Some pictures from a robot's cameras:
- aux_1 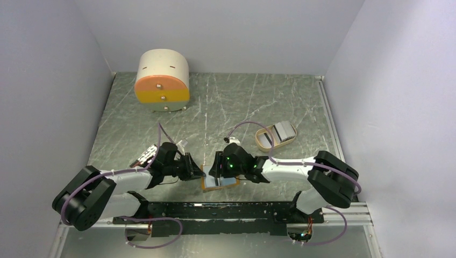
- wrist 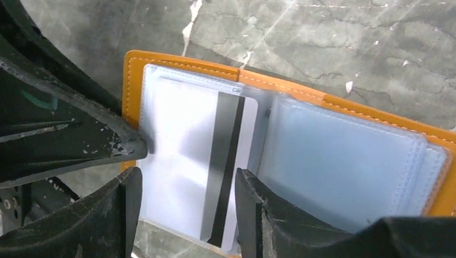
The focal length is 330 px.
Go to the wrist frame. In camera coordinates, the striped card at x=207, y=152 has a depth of 163 mm.
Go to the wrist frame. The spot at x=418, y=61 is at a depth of 125 mm.
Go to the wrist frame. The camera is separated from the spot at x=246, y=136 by 153 mm.
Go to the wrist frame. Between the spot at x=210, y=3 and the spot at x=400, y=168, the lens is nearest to the spot at x=400, y=168.
